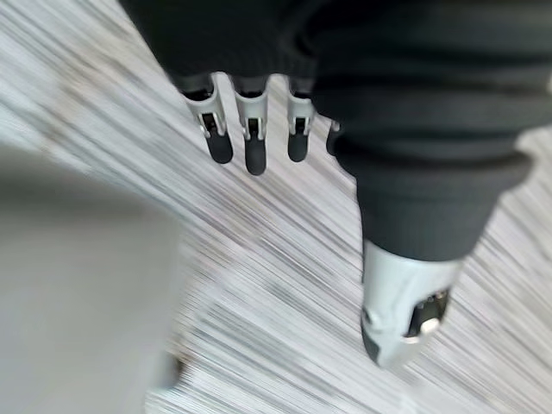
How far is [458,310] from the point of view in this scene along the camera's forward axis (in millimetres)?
707

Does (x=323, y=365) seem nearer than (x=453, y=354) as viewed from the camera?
Yes

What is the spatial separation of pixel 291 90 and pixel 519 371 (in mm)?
1092

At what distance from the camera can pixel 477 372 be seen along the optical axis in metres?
0.716

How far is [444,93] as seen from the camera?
50 mm

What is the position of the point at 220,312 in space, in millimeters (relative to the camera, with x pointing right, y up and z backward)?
(-123, -189, -501)

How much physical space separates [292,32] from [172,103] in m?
0.506

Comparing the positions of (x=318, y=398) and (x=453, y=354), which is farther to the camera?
(x=453, y=354)

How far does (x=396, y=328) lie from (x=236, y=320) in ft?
1.572

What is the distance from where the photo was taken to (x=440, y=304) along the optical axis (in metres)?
0.077

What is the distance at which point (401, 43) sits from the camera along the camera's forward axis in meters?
0.049

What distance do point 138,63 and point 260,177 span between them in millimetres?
302

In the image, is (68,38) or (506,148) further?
(68,38)

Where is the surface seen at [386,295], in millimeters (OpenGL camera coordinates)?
(30, -24, -77)

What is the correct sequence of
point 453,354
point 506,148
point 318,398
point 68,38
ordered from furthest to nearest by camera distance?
point 453,354 > point 318,398 > point 68,38 > point 506,148

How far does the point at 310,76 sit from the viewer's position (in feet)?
0.228

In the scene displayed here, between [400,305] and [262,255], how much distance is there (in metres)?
0.465

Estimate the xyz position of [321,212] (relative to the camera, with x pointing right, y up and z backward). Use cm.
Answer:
(8.2, 0.4, -58.2)

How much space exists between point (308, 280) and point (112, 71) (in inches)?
21.38

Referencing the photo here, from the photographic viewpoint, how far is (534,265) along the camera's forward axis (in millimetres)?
819

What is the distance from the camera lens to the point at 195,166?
49.7cm

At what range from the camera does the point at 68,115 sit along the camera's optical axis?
438mm

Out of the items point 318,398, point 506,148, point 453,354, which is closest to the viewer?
point 506,148
